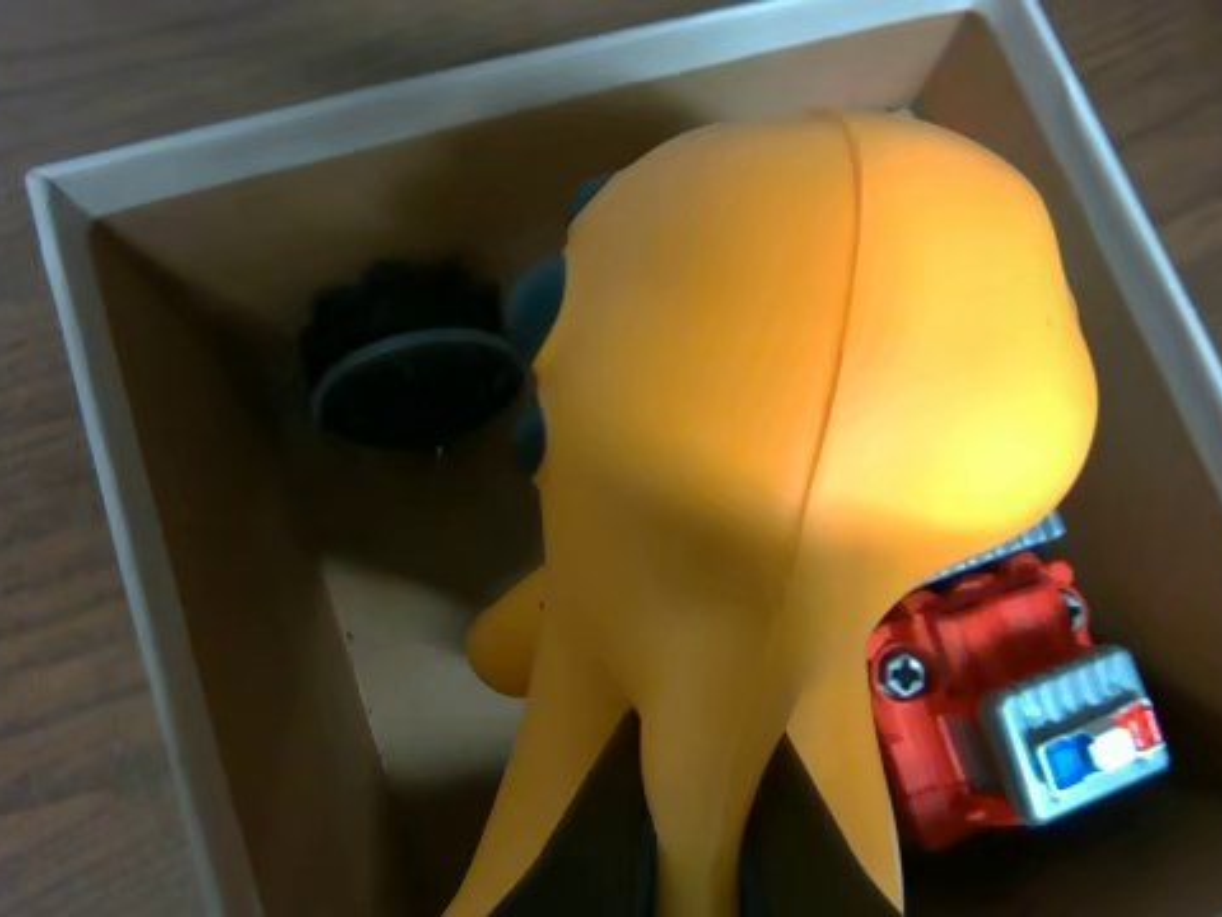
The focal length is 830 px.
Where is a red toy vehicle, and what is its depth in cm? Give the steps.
Position in the image: (1011, 704)
Edges: (953, 582), (1047, 821)
Span in the image = sqrt((1047 - 953)^2 + (821 - 582)^2) = 257 px
True span ≈ 4.8 cm
Depth = focal length * true span / span in the image = 830 * 4.8 / 257 = 15.5 cm
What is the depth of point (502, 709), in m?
0.22
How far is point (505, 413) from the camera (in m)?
0.23
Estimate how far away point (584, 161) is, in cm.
17.9
